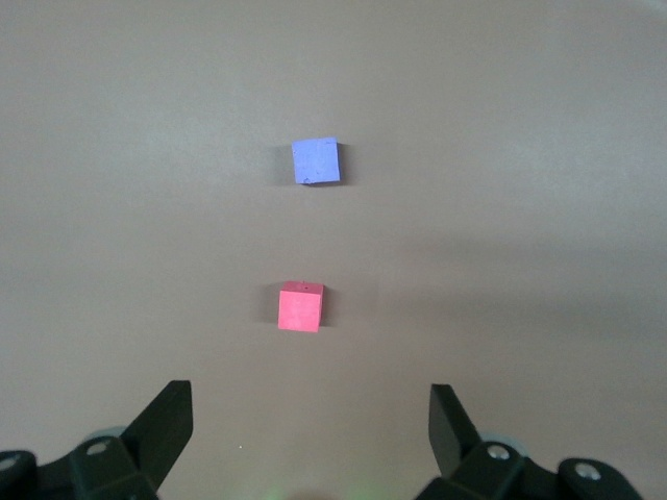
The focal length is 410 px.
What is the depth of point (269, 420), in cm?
68.7
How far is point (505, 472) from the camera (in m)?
0.097
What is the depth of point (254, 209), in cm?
62.9
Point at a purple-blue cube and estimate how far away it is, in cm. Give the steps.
Position in the image: (316, 155)
Edges: (294, 163), (338, 158)
Span in the image = √((338 - 294)² + (163 - 158)²) = 44 px
Physical span ≈ 6.0 cm
Distance = focal length · physical span / span in the image = 410 · 6.0 / 44 = 55.9 cm
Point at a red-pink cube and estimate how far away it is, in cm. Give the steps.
Position in the image: (299, 309)
Edges: (279, 304), (321, 308)
Span in the image = √((321 - 279)² + (308 - 304)²) = 42 px
Physical span ≈ 6.1 cm
Distance = focal length · physical span / span in the image = 410 · 6.1 / 42 = 59.5 cm
